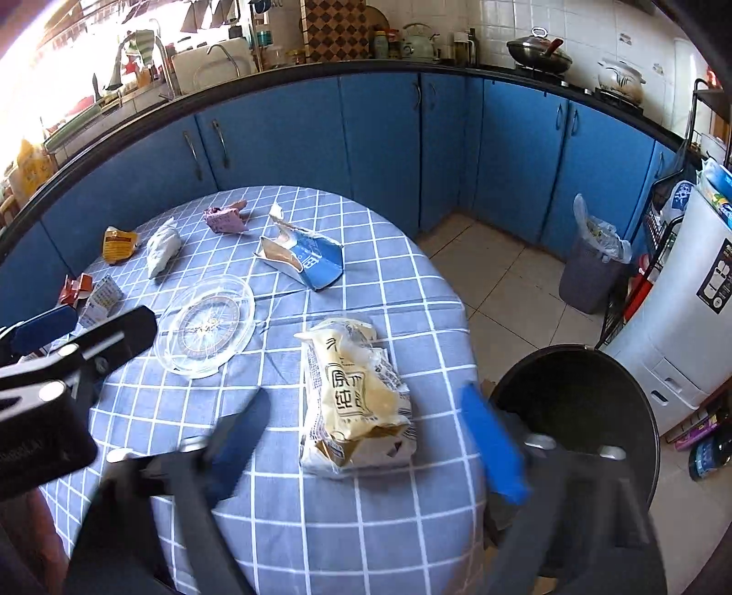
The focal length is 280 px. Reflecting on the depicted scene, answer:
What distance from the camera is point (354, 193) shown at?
2.688 feet

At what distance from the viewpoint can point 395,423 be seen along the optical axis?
11.3 cm

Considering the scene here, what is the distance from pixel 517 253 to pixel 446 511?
51.13 inches

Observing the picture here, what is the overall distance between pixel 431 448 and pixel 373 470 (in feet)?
0.100

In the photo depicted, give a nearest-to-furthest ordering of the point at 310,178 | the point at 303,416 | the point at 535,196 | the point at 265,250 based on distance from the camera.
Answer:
1. the point at 303,416
2. the point at 265,250
3. the point at 310,178
4. the point at 535,196

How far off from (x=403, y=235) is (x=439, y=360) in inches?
4.93

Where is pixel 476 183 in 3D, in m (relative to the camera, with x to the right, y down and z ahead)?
(0.537, -0.615, 1.193)

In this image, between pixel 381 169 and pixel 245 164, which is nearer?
pixel 245 164

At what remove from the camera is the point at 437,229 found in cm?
130.3

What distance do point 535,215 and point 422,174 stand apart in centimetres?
55.4

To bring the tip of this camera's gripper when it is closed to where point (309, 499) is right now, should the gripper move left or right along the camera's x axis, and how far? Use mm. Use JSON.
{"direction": "left", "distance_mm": 29}

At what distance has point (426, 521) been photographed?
101 millimetres

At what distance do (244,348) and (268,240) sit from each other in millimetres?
88

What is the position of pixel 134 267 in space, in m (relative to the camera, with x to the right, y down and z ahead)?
(-0.292, -0.055, 0.263)

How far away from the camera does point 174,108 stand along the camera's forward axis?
0.336 meters

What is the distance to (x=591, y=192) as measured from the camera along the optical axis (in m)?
0.785

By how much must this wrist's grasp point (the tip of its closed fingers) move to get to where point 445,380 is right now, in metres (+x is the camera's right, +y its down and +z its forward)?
(0.043, 0.003, 0.020)

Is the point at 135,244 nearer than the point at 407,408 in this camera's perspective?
No

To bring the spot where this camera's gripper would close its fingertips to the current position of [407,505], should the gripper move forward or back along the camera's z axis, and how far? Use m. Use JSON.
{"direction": "back", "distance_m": 0.022}

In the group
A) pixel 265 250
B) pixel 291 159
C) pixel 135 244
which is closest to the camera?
pixel 265 250

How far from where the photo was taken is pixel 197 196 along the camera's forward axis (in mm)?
481

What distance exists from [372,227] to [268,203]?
148 mm

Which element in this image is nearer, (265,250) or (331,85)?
(265,250)

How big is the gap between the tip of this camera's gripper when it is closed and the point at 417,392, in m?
0.033

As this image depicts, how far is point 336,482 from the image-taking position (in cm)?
11.8

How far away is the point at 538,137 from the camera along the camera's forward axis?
32.08 inches

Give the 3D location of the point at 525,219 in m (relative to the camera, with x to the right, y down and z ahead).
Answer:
(0.742, -0.424, 1.105)
